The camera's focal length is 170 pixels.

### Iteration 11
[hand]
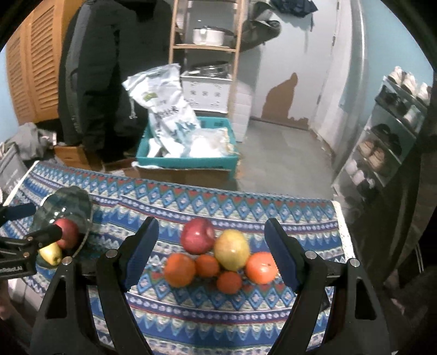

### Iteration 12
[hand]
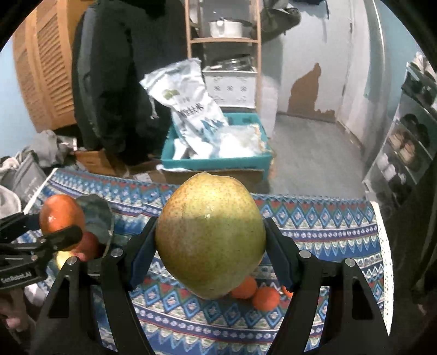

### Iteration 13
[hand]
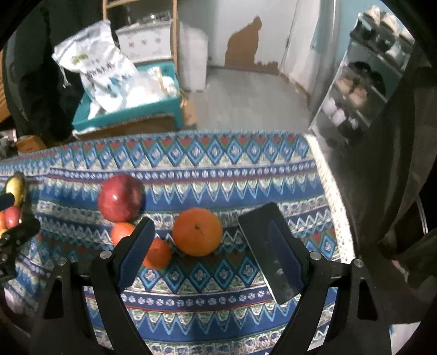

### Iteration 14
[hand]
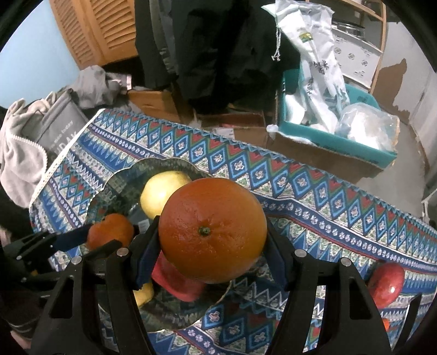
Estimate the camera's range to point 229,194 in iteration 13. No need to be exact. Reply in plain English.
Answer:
The depth at point 229,194 in iteration 13 is 0.28 metres.
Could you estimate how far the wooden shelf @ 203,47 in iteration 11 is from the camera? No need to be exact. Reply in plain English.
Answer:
The wooden shelf @ 203,47 in iteration 11 appears at a camera distance of 0.57 metres.
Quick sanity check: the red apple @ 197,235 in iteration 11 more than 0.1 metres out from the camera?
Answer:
yes
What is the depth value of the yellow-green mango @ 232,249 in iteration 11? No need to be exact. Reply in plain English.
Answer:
Seen from the camera, the yellow-green mango @ 232,249 in iteration 11 lies at a depth of 0.28 metres.
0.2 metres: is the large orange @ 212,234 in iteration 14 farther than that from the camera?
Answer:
no
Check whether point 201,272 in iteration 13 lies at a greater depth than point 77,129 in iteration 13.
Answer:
no
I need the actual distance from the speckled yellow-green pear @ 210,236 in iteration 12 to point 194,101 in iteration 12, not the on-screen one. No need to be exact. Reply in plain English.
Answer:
In the real scene, the speckled yellow-green pear @ 210,236 in iteration 12 and point 194,101 in iteration 12 are separated by 0.57 metres, point to point.
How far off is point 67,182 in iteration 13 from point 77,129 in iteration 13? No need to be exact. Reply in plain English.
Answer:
distance from point 77,129 in iteration 13 to point 67,182 in iteration 13 is roughly 0.24 metres
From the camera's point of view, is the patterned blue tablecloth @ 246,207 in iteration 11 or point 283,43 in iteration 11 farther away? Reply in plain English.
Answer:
Checking point 283,43 in iteration 11 against the patterned blue tablecloth @ 246,207 in iteration 11, the farther from the camera turns out to be point 283,43 in iteration 11.
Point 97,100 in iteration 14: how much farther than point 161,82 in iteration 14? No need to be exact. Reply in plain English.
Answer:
Along the optical axis, point 97,100 in iteration 14 lies beyond point 161,82 in iteration 14 by 0.10 metres.
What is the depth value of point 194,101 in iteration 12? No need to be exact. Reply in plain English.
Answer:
Seen from the camera, point 194,101 in iteration 12 lies at a depth of 0.57 metres.
